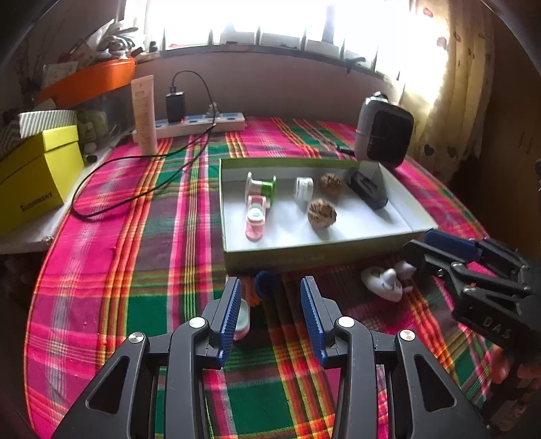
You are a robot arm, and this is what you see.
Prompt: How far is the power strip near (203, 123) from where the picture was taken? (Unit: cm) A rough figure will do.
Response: 38 cm

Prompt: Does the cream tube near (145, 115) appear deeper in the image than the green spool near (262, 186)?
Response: yep

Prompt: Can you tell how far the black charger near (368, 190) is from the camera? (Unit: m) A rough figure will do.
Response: 0.26 m

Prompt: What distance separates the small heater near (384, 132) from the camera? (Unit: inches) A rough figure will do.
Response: 12 in

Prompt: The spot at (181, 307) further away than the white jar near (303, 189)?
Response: nope

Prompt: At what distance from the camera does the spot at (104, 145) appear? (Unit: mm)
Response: 357 mm

